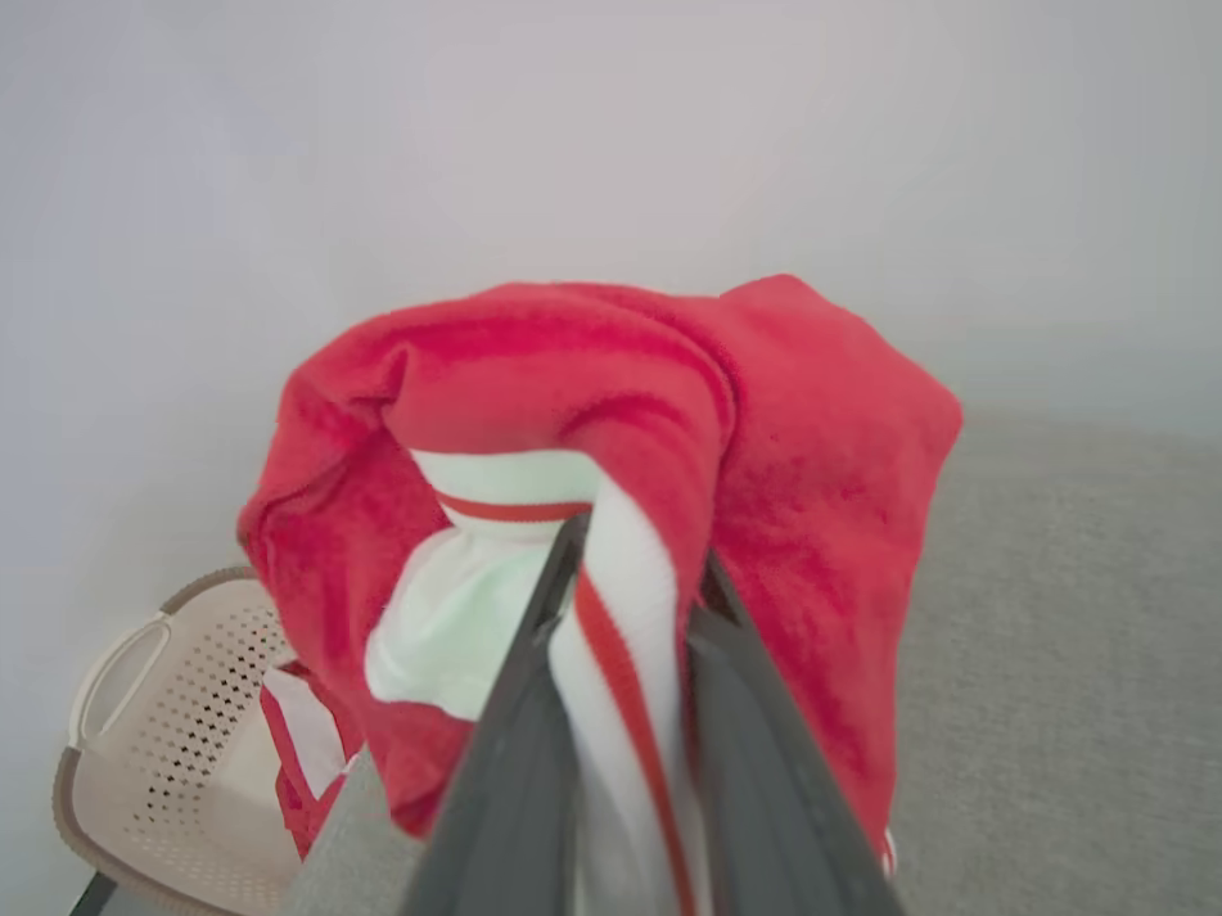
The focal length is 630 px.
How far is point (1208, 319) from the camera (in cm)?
34.8
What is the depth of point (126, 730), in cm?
49.8
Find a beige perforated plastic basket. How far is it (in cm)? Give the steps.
Position in the image: (166, 802)
Edges: (64, 753), (270, 741)
Span in pixels = √((270 - 64)² + (753 - 741)²) = 206 px
Actual span ≈ 16.2 cm
Distance = focal length × actual span / span in pixels = 630 × 16.2 / 206 = 49.5 cm
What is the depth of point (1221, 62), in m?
0.257
